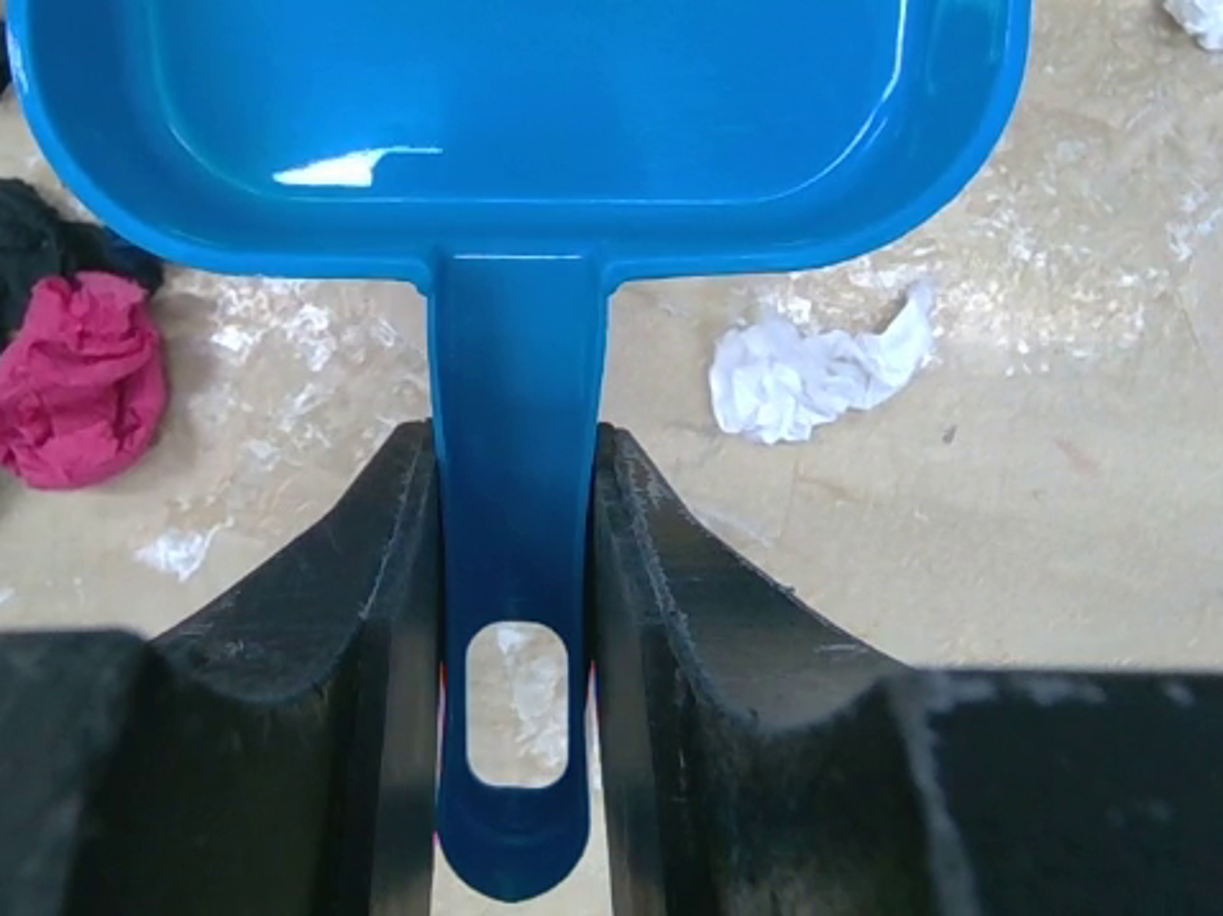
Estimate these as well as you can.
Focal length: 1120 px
Operator: Which half of the picture (left or right) would you mask so that the pink wad disappears?
Robot: Left
Operator: Moving the pink wad away from the photo's centre by pushing: which side is the pusher on, right or left?
Robot: Right
